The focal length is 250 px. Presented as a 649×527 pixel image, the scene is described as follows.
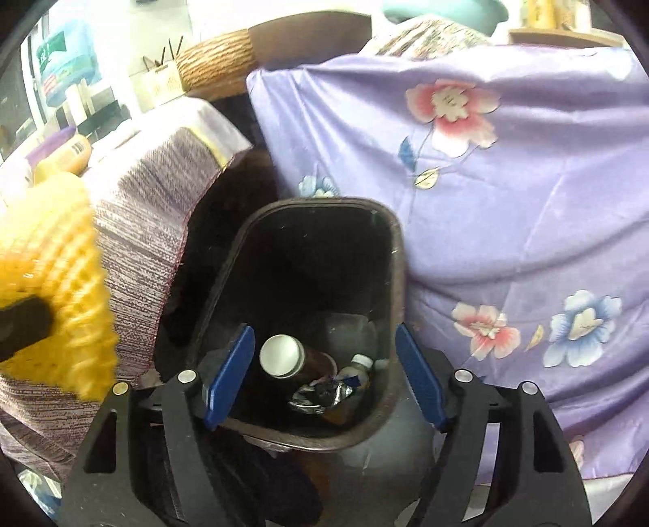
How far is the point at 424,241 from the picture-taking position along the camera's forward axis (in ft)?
1.265

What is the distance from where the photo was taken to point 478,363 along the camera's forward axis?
398 millimetres

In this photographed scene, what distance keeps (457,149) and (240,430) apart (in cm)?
42.9

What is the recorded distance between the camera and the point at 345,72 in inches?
13.17

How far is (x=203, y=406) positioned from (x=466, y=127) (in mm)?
390

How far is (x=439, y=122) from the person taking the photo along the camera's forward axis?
0.991ft

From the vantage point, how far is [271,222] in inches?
14.11

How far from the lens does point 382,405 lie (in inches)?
6.73

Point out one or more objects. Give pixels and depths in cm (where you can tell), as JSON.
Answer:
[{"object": "dark trash bin", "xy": [308, 227], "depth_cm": 37.6}, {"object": "crumpled wrapper", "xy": [321, 395]}]

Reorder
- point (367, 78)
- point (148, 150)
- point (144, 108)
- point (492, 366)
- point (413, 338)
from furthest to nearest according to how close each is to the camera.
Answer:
point (144, 108)
point (492, 366)
point (367, 78)
point (148, 150)
point (413, 338)

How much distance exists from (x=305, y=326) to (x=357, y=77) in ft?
1.612

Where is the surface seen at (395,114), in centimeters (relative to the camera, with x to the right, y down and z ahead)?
(11.6, -24.6, 35.1)

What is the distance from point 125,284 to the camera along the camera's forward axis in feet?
0.466

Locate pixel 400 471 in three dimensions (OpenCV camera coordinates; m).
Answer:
(0.194, 0.538, 0.452)

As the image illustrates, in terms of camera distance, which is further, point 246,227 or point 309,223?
point 309,223

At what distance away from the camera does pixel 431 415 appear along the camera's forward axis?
0.065 meters

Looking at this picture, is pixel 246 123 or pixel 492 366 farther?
pixel 246 123

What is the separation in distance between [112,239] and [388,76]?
0.391 metres
